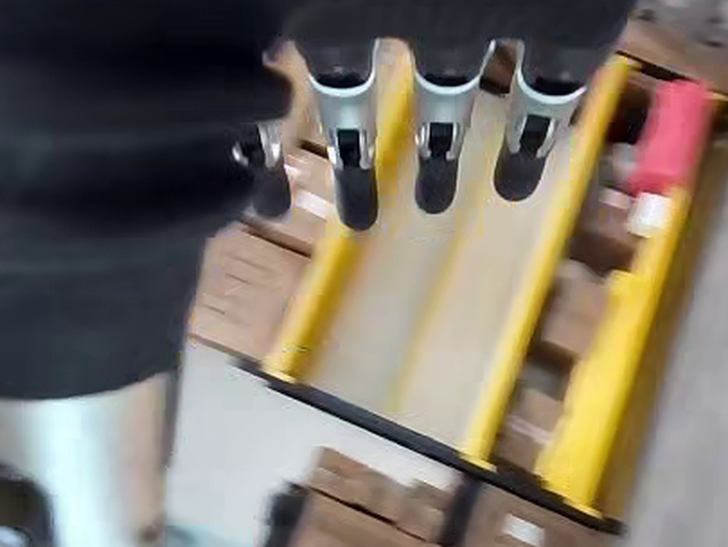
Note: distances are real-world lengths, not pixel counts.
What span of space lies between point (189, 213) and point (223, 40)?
1.9cm

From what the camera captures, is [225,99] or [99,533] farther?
[99,533]

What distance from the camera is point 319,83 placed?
0.502ft

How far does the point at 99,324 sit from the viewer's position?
0.07 metres

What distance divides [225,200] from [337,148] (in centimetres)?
12.1

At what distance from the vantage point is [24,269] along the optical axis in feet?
0.21

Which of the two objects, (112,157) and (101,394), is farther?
(101,394)

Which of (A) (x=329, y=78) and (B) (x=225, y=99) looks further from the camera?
(A) (x=329, y=78)

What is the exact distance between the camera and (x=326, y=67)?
0.429 ft

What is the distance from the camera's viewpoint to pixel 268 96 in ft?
0.22

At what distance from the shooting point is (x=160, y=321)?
8.0 centimetres

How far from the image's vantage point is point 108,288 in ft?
0.23

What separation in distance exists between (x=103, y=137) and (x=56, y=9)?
11mm

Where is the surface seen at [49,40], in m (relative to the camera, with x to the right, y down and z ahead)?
(-0.027, -0.019, 0.052)

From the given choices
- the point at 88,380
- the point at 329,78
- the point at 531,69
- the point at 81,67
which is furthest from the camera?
the point at 329,78

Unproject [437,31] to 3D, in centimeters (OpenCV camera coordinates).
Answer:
(1.0, -3.3, 8.4)

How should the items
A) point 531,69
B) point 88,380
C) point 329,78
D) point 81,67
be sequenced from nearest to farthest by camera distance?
1. point 81,67
2. point 88,380
3. point 531,69
4. point 329,78

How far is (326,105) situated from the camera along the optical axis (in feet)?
0.56

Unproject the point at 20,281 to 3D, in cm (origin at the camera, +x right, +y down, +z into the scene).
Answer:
(-4.0, 0.1, 6.6)

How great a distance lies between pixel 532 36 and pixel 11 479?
4.57 inches

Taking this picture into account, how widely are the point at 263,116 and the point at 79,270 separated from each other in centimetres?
2.8

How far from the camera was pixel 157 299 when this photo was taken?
0.251ft

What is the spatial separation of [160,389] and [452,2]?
7.7 cm
